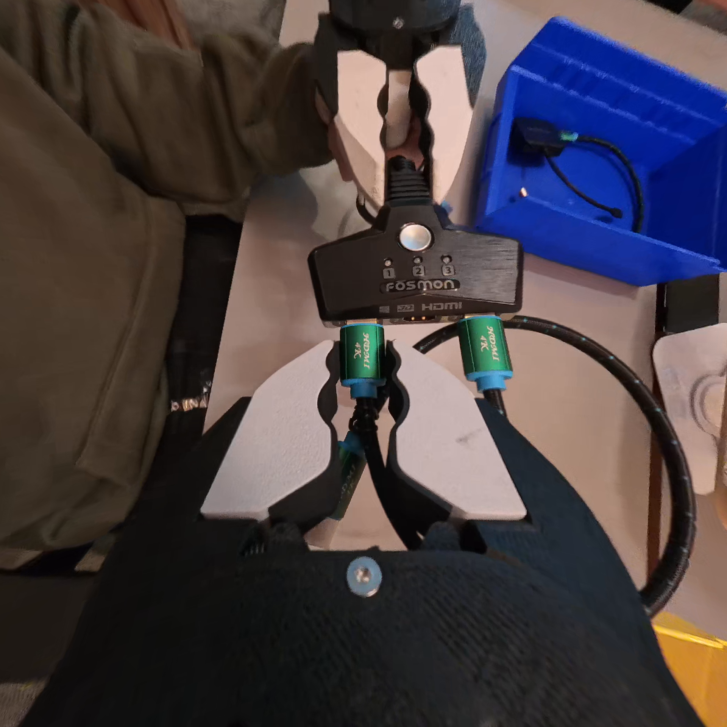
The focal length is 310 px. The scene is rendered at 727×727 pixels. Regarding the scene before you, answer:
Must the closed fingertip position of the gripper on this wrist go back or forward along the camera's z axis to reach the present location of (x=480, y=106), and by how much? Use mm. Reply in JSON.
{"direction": "forward", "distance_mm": 273}

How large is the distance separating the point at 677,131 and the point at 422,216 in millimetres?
525

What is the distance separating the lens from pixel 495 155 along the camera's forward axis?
35.7 centimetres

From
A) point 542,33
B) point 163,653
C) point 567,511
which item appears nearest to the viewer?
point 163,653

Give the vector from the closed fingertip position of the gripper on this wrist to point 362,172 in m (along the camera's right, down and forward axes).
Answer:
(0.000, -0.090, 0.012)

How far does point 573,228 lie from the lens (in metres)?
0.331

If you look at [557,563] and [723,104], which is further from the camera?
[723,104]

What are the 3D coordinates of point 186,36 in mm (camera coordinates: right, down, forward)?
(-407, -754, 703)

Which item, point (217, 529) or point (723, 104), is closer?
point (217, 529)

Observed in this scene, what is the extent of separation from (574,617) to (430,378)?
0.067 m

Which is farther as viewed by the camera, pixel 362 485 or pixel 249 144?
pixel 362 485

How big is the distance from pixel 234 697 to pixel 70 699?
0.076 ft

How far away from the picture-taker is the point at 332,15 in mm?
170

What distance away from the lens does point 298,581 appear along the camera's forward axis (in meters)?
0.049

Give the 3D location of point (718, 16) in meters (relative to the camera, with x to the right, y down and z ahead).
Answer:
(1.687, -1.652, 1.451)

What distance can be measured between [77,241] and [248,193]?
192 millimetres

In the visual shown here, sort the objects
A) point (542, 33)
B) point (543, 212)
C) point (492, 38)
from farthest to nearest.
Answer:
1. point (492, 38)
2. point (542, 33)
3. point (543, 212)

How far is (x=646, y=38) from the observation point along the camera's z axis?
0.481m

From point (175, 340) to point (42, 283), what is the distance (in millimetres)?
141

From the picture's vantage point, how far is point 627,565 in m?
0.403

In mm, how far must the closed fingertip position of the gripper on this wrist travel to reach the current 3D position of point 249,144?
240

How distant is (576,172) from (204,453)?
0.577 m

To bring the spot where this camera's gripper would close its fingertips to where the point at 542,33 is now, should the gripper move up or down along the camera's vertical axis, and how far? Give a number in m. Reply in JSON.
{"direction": "up", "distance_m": 0.355}

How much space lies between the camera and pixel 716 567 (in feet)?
1.400

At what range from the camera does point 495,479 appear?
70 mm

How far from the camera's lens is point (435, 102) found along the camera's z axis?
0.523 feet

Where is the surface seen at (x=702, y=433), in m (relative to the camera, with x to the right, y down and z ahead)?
(0.486, 0.101, 0.437)
